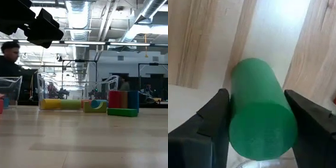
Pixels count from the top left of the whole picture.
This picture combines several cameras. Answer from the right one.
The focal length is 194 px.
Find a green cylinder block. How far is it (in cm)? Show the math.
Location: (258, 104)
Endpoints: (232, 109), (291, 109)
Size in pixels = 291 - 232 = 59 px
Real size ≈ 2.4 cm
Depth = focal length * real size / size in pixels = 194 * 2.4 / 59 = 7.9 cm
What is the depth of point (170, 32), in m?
0.122
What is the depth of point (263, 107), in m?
0.078
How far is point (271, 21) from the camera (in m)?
0.128
